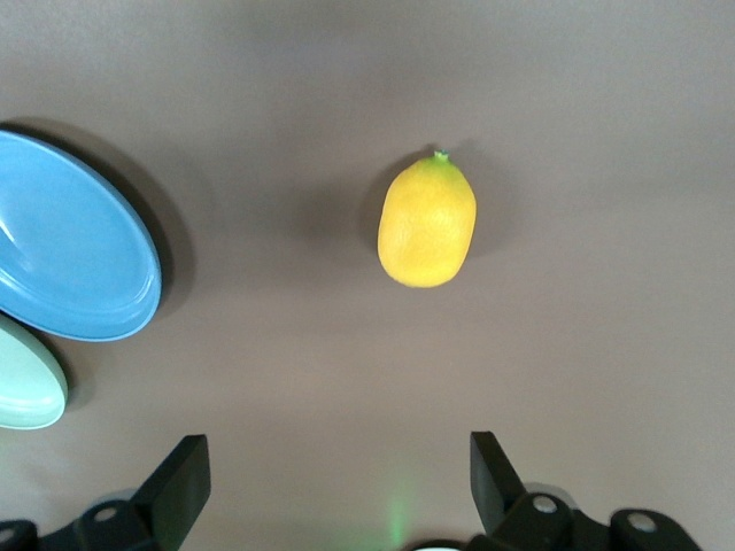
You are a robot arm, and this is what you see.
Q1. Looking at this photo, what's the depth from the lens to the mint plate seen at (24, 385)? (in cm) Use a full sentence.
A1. Seen from the camera, the mint plate seen at (24, 385) lies at a depth of 50.8 cm.

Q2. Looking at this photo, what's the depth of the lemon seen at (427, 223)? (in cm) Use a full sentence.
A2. Seen from the camera, the lemon seen at (427, 223) lies at a depth of 26.1 cm.

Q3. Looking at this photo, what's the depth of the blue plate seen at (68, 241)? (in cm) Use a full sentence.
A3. Seen from the camera, the blue plate seen at (68, 241) lies at a depth of 37.3 cm.

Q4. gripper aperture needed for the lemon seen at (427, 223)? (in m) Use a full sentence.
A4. The real-world width of the lemon seen at (427, 223) is close to 0.057 m.

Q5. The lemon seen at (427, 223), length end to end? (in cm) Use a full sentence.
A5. Measured end to end, the lemon seen at (427, 223) is approximately 8.8 cm.

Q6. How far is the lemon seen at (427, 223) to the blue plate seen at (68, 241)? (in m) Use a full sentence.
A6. The distance of the lemon seen at (427, 223) from the blue plate seen at (68, 241) is about 0.310 m.

